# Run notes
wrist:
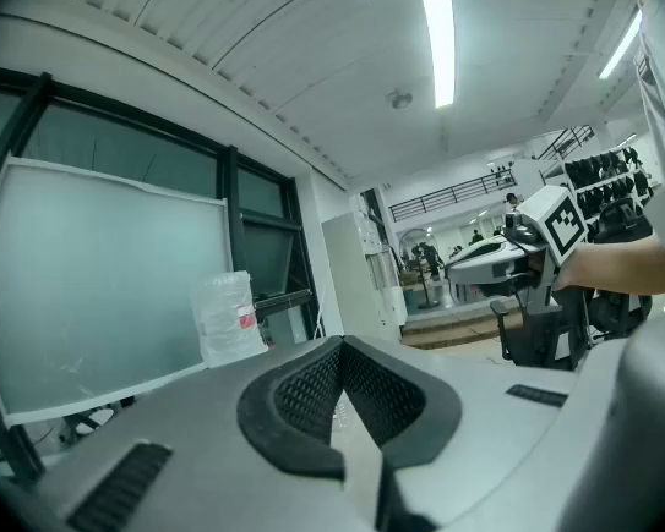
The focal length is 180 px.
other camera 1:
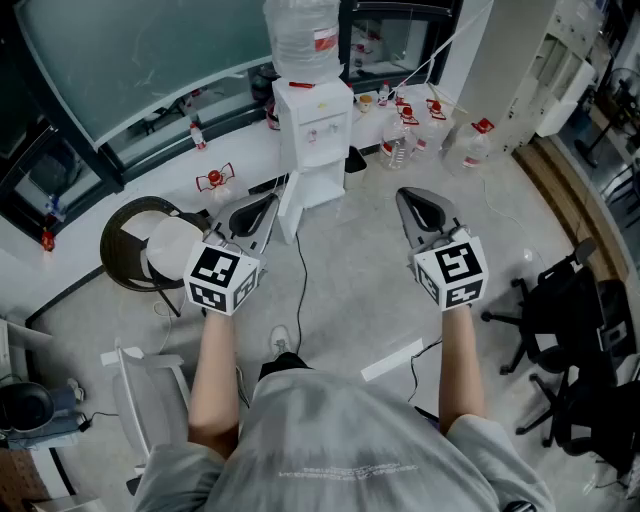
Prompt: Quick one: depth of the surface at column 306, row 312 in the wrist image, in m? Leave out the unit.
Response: 2.16

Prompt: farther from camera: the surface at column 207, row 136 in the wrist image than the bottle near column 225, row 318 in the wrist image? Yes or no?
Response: Yes

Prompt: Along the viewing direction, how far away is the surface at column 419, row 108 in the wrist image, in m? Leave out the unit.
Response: 1.58

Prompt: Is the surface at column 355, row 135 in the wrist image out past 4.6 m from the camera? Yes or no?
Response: No

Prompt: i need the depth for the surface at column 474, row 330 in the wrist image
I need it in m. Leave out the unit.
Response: 1.94

